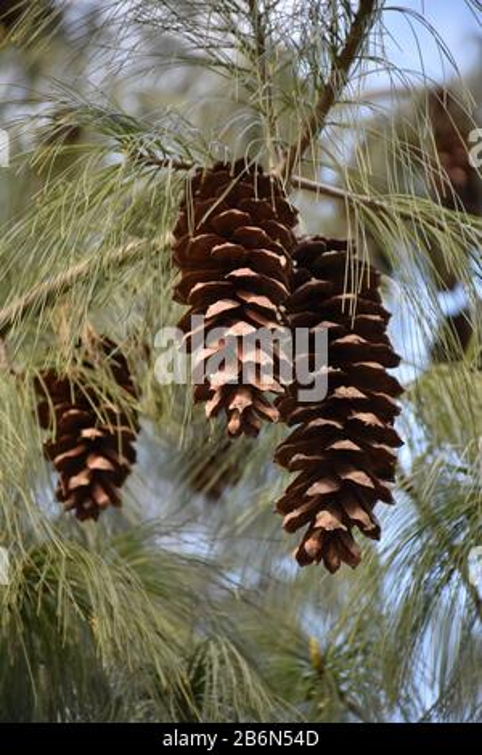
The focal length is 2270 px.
How long is the hanging pine cone near (x=346, y=412) (mm)?
155 millimetres

Does a 70 millimetres opening suffice to grasp the hanging pine cone near (x=346, y=412) across its width?
Yes

Looking at this photo, what's the depth of the hanging pine cone near (x=346, y=412) (mm)?
1073 millimetres

